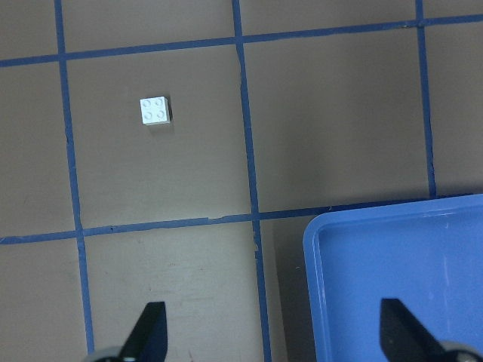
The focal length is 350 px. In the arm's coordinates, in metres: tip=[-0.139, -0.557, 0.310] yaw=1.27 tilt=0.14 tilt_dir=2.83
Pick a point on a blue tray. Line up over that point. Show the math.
Blue tray: pixel (415, 253)
Spot straight below the gripper: (254, 231)
Error right in the image: about 0.215 m
Error up in the image: about -0.033 m
Image right, in the arm's axes = (cos(yaw), sin(yaw)) = (cos(1.27), sin(1.27)) = (0.296, 0.955)
Image up, in the arm's axes = (-sin(yaw), cos(yaw)) = (-0.955, 0.296)
Move = error right * image right + error up * image up = 0.215 * (0.296, 0.955) + (-0.033) * (-0.955, 0.296) = (0.095, 0.196) m
New position = tip + move = (-0.139, -0.557) + (0.095, 0.196) = (-0.044, -0.361) m
Distance to move = sqrt(0.095^2 + 0.196^2) = 0.218 m
Lined up to begin with (within 0.02 m)? 0.218 >= 0.02, so no
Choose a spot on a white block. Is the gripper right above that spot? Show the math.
White block: pixel (155, 108)
Spot straight below the gripper: (254, 231)
Error right in the image: about -0.126 m
Error up in the image: about 0.164 m
Image right, in the arm's axes = (cos(yaw), sin(yaw)) = (cos(1.27), sin(1.27)) = (0.296, 0.955)
Image up, in the arm's axes = (-sin(yaw), cos(yaw)) = (-0.955, 0.296)
Move = error right * image right + error up * image up = -0.126 * (0.296, 0.955) + 0.164 * (-0.955, 0.296) = (-0.194, -0.072) m
New position = tip + move = (-0.139, -0.557) + (-0.194, -0.072) = (-0.333, -0.629) m
Distance to move = sqrt((-0.194)^2 + (-0.072)^2) = 0.207 m
Lined up (within 0.02 m)? 0.207 >= 0.02, so no
